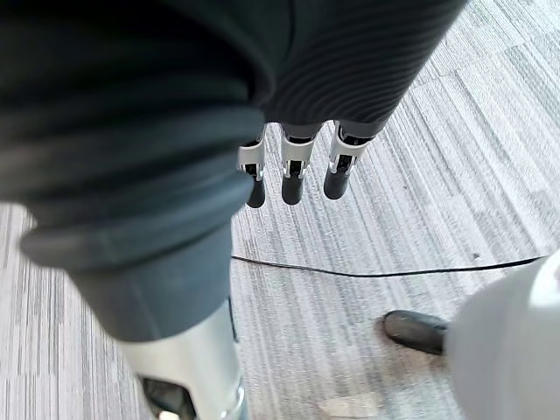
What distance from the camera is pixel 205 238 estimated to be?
0.202 ft

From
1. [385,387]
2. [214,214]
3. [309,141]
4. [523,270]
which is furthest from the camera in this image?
[385,387]

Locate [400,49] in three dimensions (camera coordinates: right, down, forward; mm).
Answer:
(32, -44, 67)

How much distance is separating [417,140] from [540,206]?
24.6 cm

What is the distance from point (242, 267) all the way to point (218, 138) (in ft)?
1.92

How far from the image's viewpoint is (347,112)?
0.09 m

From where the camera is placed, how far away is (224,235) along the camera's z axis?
6.8 cm

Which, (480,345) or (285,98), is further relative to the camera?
(480,345)

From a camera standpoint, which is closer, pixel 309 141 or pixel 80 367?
pixel 309 141

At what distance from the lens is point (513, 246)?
47.4cm

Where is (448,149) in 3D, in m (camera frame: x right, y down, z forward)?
(0.360, -0.149, 0.544)

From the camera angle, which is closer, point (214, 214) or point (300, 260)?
point (214, 214)

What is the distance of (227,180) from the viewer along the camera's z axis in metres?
0.06

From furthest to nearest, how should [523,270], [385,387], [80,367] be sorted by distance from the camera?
[80,367], [385,387], [523,270]

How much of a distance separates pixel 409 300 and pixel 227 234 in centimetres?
53.6

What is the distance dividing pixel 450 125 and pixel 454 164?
0.09 meters

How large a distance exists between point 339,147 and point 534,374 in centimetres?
18.9

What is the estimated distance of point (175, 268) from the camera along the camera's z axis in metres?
0.06

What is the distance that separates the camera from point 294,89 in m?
0.07

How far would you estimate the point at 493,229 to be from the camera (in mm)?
489

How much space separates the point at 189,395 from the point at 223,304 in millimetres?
25

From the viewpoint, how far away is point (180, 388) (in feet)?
0.22

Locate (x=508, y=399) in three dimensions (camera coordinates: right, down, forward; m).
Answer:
(0.164, 0.124, 0.180)
